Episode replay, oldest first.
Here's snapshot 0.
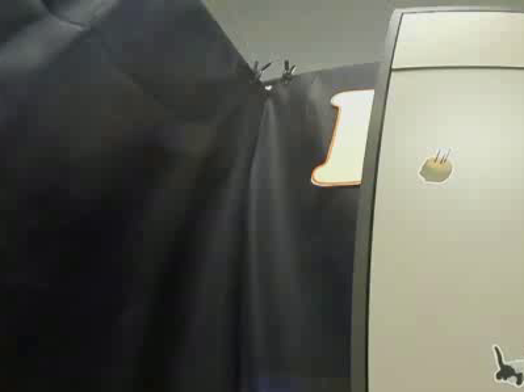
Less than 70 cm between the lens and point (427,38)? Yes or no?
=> Yes
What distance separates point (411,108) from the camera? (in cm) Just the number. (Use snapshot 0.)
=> 46.5
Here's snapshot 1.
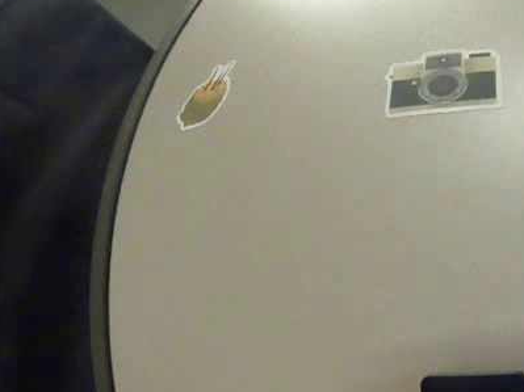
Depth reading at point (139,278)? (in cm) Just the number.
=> 23.0
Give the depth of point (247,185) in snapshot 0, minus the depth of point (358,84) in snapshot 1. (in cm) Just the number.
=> 83.2
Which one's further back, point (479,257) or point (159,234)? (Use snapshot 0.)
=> point (159,234)
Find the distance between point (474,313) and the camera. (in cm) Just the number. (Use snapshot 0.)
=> 33.6
